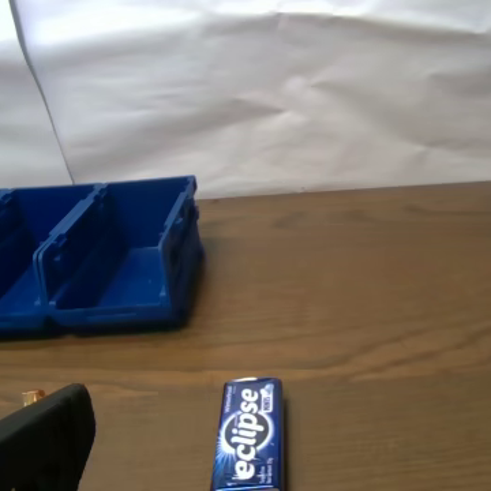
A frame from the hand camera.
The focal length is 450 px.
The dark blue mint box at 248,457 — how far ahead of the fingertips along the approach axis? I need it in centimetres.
9.0
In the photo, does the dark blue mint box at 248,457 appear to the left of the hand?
yes
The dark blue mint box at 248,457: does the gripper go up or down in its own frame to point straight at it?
down
